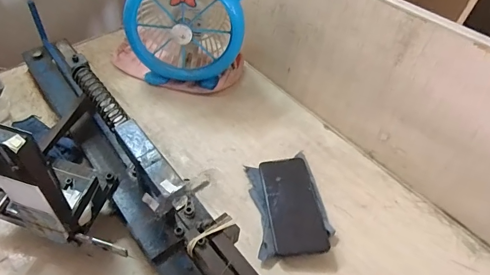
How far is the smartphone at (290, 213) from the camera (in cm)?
55.0
